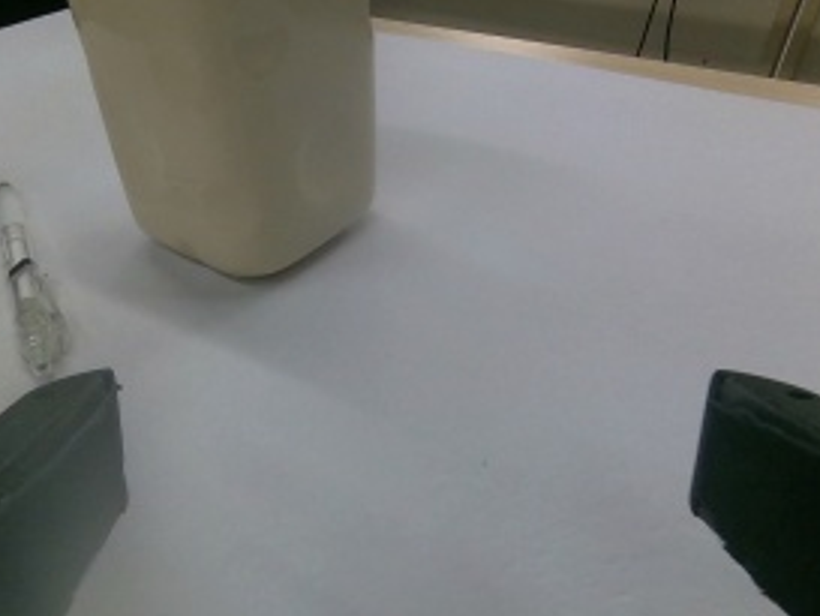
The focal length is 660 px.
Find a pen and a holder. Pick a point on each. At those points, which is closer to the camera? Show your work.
Pen: at (28, 295), depth ≈ 23.0 cm
Holder: at (229, 130), depth ≈ 19.7 cm
Comparison: 19.7 < 23.0
Closer: holder
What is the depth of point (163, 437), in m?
0.19
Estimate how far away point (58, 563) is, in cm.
7.4
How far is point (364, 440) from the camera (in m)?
0.18
